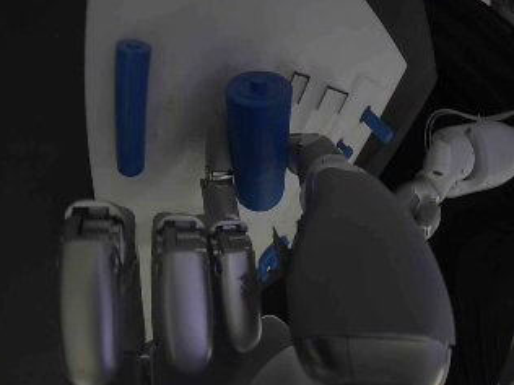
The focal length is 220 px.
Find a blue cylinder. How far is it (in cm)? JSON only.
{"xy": [132, 59], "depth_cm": 6.8}
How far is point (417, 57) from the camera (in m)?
0.307
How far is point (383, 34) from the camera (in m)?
0.194
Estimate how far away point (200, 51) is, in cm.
9.9
